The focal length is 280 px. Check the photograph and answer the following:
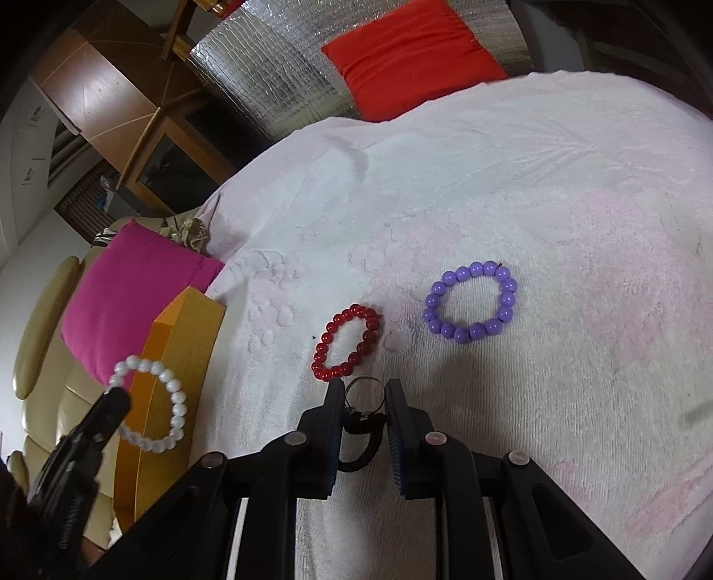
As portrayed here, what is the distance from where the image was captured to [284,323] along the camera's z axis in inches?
9.95

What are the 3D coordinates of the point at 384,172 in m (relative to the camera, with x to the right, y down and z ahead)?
(0.029, -0.174, 0.305)

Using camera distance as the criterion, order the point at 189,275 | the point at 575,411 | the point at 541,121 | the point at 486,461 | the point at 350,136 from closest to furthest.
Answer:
the point at 486,461 → the point at 575,411 → the point at 541,121 → the point at 350,136 → the point at 189,275

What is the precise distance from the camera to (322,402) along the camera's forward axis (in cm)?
18.1

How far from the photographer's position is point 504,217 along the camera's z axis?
0.540 ft

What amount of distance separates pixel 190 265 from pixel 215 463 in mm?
537

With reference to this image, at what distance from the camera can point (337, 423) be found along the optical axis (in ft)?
0.293

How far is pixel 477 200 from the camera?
18.7cm

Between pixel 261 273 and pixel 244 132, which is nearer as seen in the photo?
pixel 261 273

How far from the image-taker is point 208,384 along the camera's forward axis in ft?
0.907

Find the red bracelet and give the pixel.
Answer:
(347,341)

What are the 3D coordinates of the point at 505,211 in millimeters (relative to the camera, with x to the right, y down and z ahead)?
(103, -73, 167)

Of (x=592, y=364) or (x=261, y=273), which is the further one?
(x=261, y=273)

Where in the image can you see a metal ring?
(364, 399)

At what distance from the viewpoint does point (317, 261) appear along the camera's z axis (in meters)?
0.270

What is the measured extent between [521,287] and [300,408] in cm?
16.8

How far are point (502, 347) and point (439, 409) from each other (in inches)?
1.81

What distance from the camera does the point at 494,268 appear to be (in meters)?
0.149

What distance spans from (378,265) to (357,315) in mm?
45

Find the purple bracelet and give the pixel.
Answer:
(471,301)
